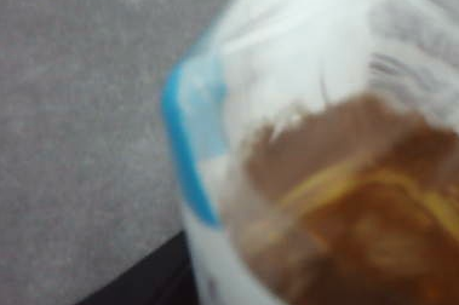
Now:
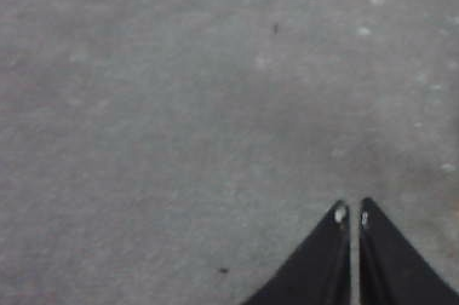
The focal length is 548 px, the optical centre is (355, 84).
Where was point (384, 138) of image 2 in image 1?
[124, 232]
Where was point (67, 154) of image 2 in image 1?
out of view
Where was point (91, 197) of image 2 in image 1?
out of view
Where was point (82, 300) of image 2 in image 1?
out of view
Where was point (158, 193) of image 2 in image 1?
out of view
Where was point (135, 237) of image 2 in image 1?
out of view
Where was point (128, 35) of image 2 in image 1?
out of view
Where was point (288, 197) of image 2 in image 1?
out of view
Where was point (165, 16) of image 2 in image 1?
out of view
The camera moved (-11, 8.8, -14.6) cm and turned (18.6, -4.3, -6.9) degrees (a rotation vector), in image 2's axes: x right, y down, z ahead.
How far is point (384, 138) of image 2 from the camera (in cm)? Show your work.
In image 1: (124, 232)
Lens distortion: small
Corrected for the turn = (124, 232) rotated by (-18.6, 4.3, 6.9) degrees = (112, 408)
Parallax in x = 112 - 384 = -272 px
Pixels from centre = 112 - 355 = -243 px
Depth = (focal length × move right - pixels from centre × move ahead) / parallax = (548 × (-11) - (-243) × (-14.6)) / (-272) = (-6028 - 3547.8) / (-272) = -9575.8 / (-272) = 35.2 cm
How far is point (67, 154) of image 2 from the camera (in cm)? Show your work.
In image 1: out of view, so can't triangulate
Depth ≈ 30.7 cm
